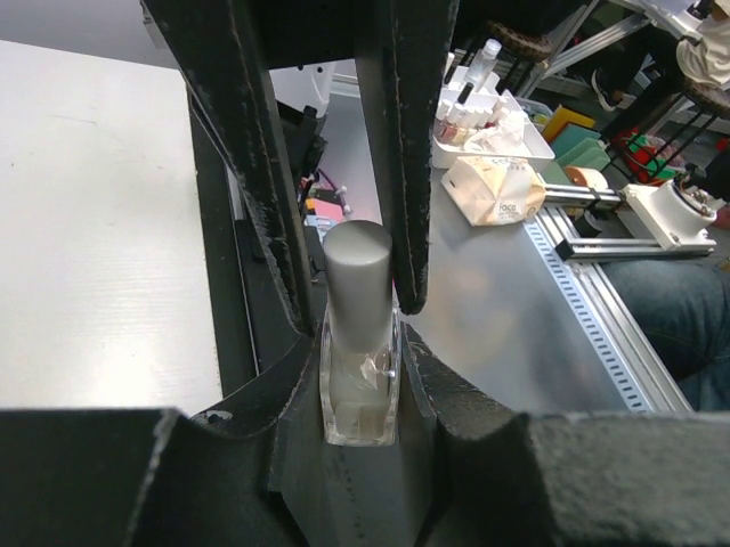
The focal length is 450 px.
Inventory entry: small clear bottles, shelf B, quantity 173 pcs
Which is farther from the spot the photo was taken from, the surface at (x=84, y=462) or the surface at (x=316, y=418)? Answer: The surface at (x=316, y=418).
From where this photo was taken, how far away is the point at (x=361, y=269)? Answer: 9.1 cm.
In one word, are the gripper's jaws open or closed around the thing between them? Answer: Closed
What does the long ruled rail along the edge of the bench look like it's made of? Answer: Metal, probably aluminium
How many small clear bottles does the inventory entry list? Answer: The entry lists 173 pcs.
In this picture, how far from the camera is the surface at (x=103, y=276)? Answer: 42.9 cm.
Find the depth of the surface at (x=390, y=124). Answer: 8.6 cm.
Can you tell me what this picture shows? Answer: A dark gripper is around a small clear bottle with a grey cap, with a cluttered workbench, a white tray of bottles and people sitting nearby in the background.
